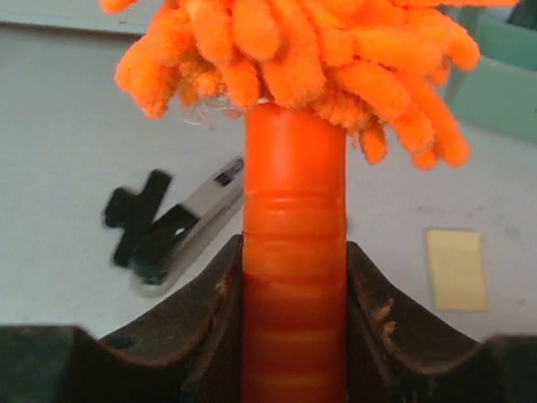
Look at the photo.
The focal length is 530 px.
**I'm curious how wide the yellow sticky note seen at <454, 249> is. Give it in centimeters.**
5.2 cm

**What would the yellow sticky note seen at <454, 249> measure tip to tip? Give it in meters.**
0.077 m

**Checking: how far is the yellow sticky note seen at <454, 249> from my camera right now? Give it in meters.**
0.500 m

